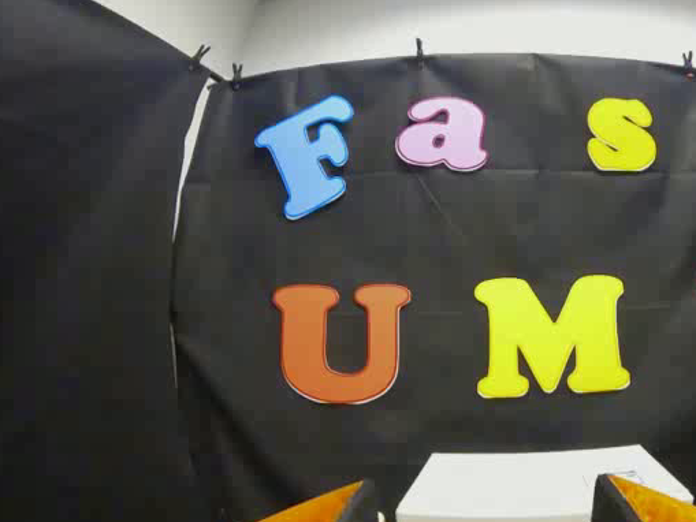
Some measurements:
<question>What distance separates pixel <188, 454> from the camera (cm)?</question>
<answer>Pixel <188, 454> sits about 95.2 cm away.</answer>
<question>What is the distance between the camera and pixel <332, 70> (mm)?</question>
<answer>1192 mm or so.</answer>
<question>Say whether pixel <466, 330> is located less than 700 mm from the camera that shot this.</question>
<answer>No</answer>
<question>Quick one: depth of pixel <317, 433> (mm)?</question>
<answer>Estimated at 942 mm.</answer>
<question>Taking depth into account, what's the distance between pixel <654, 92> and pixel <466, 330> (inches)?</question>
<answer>Roughly 36.4 in in a straight line.</answer>
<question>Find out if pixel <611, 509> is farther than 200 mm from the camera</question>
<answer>No</answer>
